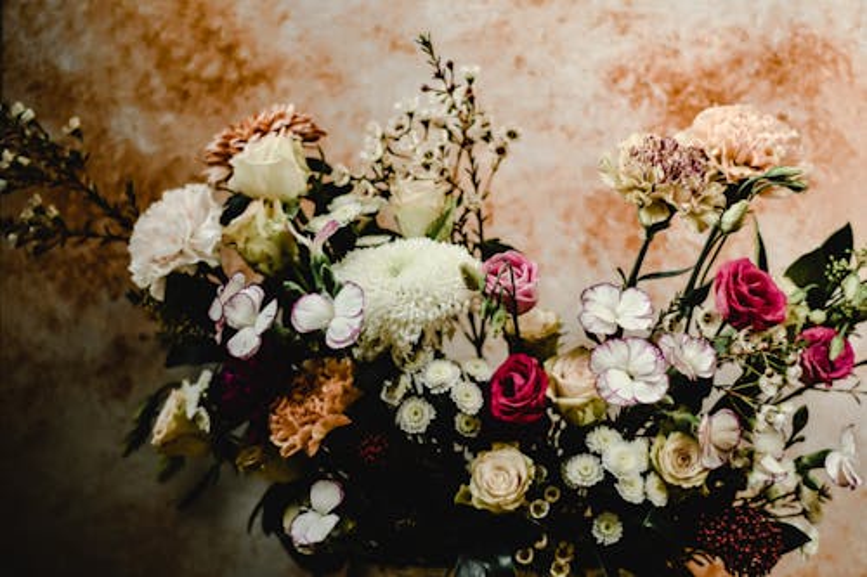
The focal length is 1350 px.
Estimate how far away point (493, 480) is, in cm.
84.7
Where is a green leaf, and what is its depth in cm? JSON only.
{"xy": [819, 265], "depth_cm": 87.1}
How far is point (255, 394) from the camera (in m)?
0.864
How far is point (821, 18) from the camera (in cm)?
114.0
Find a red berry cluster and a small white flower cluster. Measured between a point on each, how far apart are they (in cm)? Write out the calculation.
Red berry cluster: pixel (743, 541), depth ≈ 82.2 cm
Small white flower cluster: pixel (436, 392), depth ≈ 85.0 cm
Gap in the image plane ≈ 20.7 cm
Depth gap = 85.0 - 82.2 = 2.8 cm
Total distance = sqrt(gap in the image plane^2 + depth gap^2) = sqrt(20.7^2 + 2.8^2) = 20.9 cm
